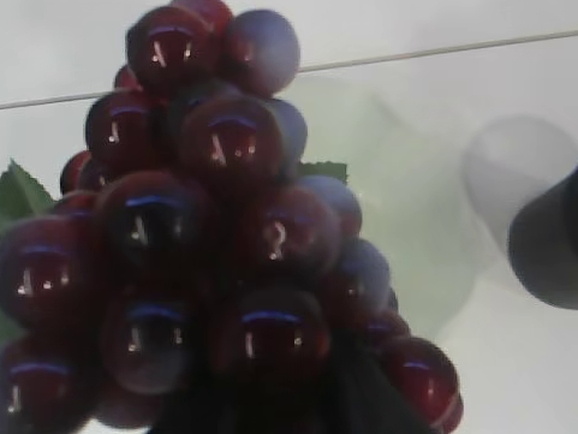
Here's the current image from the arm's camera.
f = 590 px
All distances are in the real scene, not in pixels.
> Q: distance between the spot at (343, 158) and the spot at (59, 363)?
Best guess: 32.5 centimetres.
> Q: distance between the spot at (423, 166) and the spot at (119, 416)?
Best guess: 35.9 centimetres.
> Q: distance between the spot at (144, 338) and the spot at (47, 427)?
Best guess: 2.1 centimetres.
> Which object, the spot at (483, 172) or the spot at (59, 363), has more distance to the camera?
That would be the spot at (483, 172).
